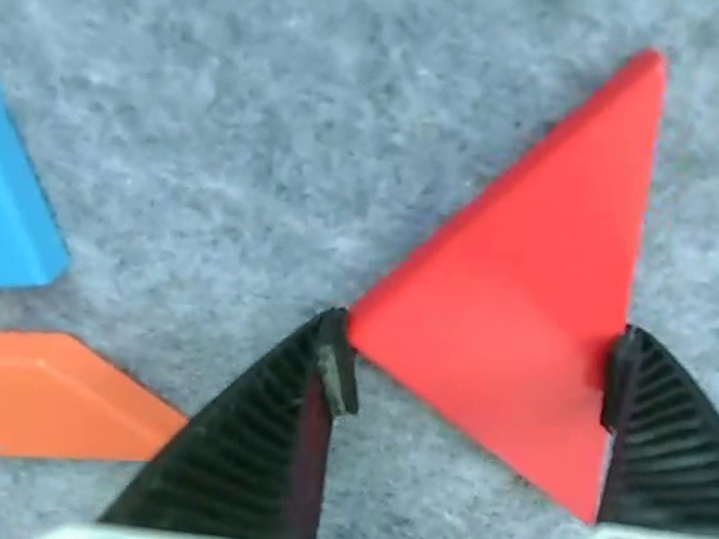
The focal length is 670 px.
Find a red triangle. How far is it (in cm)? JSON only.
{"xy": [496, 322], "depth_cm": 10.8}
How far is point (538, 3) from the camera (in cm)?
9.6
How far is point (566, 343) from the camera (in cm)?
11.1
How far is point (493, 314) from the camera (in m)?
0.107
